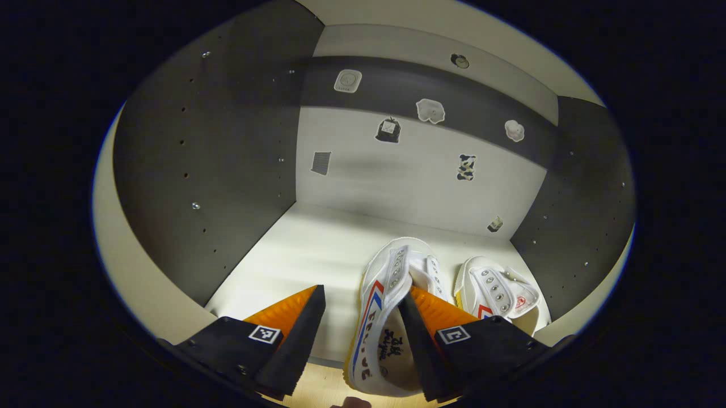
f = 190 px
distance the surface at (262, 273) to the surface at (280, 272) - 0.9 inches
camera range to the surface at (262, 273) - 7.0 inches
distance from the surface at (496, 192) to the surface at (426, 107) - 8.6 inches
